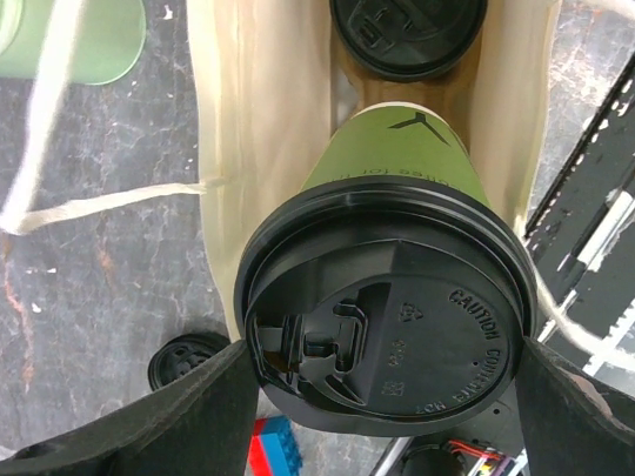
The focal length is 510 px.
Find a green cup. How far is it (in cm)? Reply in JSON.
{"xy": [2, 53], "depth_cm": 30.6}
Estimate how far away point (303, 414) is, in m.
0.151
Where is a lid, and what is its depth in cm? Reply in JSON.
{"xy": [387, 282], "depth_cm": 12.6}
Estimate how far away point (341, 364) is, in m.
0.144
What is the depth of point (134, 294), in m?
0.496
